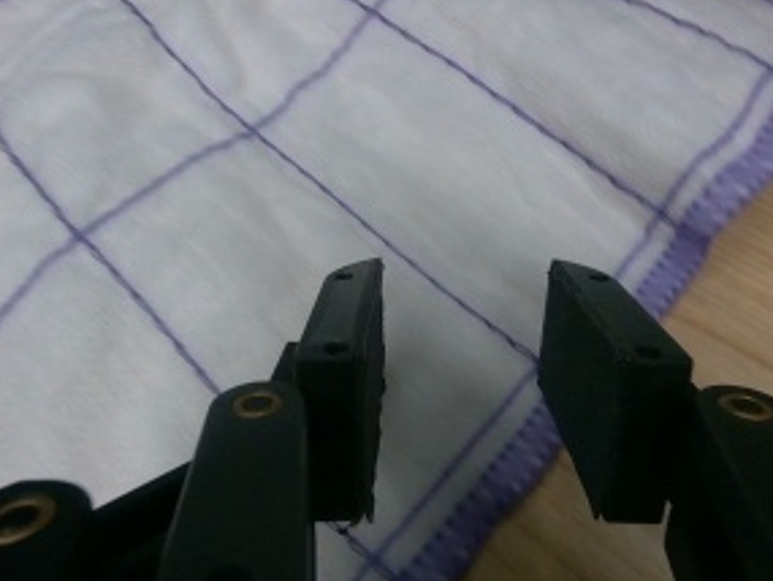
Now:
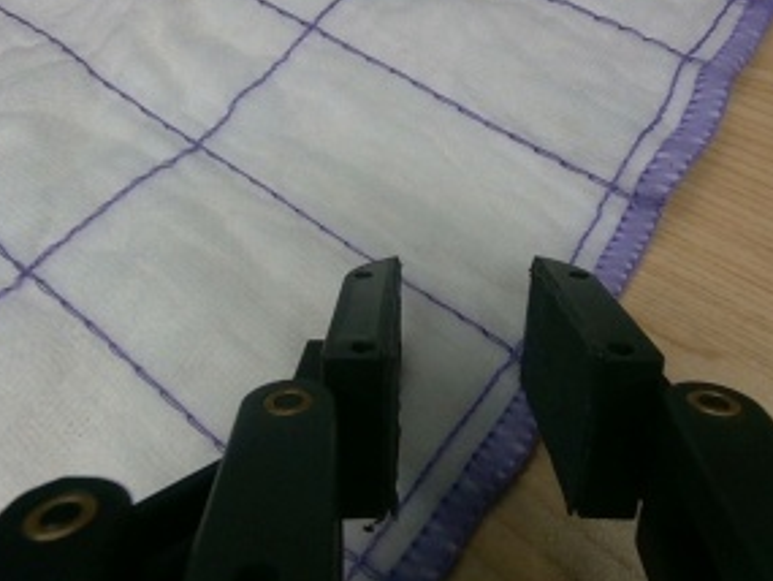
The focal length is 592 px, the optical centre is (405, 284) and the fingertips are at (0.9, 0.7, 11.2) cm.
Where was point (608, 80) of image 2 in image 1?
[677, 88]
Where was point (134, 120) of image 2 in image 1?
[194, 98]
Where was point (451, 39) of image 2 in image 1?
[511, 30]
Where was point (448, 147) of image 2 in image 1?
[498, 152]
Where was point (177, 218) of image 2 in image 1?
[227, 200]
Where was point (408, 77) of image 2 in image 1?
[464, 71]
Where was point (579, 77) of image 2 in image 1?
[644, 83]
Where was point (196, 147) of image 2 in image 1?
[251, 133]
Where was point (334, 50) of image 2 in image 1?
[393, 37]
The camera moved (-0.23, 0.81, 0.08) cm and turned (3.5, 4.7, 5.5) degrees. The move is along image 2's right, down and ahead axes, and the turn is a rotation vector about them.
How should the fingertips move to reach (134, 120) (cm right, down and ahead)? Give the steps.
In image 1: (194, 98)
Lens distortion: small
With the camera's turn undone = (194, 98) rotated by (-3.5, -4.7, -5.5) degrees = (126, 155)
Shift in y = 155 - 120 = 35 px
Pixels from centre = 155 - 284 = -129 px
Depth = (focal length · move down - pixels from centre · move ahead) / shift = (592 · 0.81 - (-129) · 0.08) / 35 = (479.52 - (-10.32)) / 35 = 489.84 / 35 = 14.0 cm
Right of the camera = (x - centre x) · depth / focal length = (134 - 405) · 14.0 / 592 = -6.4 cm
Down from the camera = (y - centre y) · depth / focal length = (120 - 284) · 14.0 / 592 = -3.9 cm
Offset = (right, down, depth) - fingertips = (-6.4, -3.9, 14.0) - (0.9, 0.7, 11.2) = (-7.3, -4.6, 2.8) cm
Between the fingers? no
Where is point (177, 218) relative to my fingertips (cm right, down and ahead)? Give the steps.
In image 1: (227, 200)
Lens distortion: small
With the camera's turn undone = (227, 200) rotated by (-3.5, -4.7, -5.5) degrees = (168, 255)
Shift in y = 255 - 218 = 37 px
Pixels from centre = 255 - 284 = -29 px
Depth = (focal length · move down - pixels from centre · move ahead) / shift = (592 · 0.81 - (-29) · 0.08) / 37 = (479.52 - (-2.32)) / 37 = 481.84 / 37 = 13.0 cm
Right of the camera = (x - centre x) · depth / focal length = (177 - 405) · 13.0 / 592 = -5.0 cm
Down from the camera = (y - centre y) · depth / focal length = (218 - 284) · 13.0 / 592 = -1.4 cm
Offset = (right, down, depth) - fingertips = (-5.0, -1.4, 13.0) - (0.9, 0.7, 11.2) = (-5.9, -2.1, 1.8) cm
Between the fingers? no
